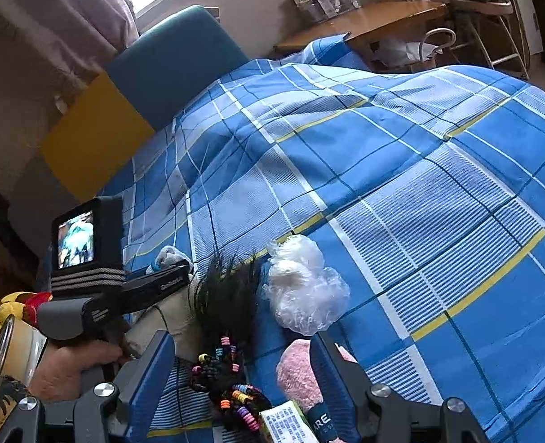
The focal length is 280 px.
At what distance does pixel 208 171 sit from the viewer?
45.3 centimetres

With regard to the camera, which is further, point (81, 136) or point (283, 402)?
point (81, 136)

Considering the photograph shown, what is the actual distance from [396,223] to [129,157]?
813mm

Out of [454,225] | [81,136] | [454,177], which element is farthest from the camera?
[81,136]

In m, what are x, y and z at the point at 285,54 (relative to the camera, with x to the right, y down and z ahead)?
(0.065, -0.631, 0.904)

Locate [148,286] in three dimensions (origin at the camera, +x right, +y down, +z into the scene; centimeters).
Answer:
(-10.1, 5.2, 20.6)

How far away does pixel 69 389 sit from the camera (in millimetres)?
141

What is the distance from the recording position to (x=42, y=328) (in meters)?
0.16

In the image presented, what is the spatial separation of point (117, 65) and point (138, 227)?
58.3 cm

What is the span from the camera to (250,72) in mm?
707

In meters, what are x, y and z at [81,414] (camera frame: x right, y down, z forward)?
(-0.052, 0.052, 0.049)

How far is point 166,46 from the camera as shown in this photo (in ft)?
2.27

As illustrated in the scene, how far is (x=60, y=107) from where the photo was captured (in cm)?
79.6

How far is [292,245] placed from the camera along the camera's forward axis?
0.23 meters

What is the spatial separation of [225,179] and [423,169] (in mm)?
283

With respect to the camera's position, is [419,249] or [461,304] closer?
[461,304]

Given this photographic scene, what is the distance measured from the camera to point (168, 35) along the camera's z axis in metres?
0.68

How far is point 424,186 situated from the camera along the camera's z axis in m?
0.25

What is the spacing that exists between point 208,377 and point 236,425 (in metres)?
0.05

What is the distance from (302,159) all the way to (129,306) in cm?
26.9

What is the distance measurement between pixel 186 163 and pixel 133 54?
0.54m

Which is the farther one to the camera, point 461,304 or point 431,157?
point 431,157

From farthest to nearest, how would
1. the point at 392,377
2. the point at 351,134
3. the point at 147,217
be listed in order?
1. the point at 147,217
2. the point at 351,134
3. the point at 392,377
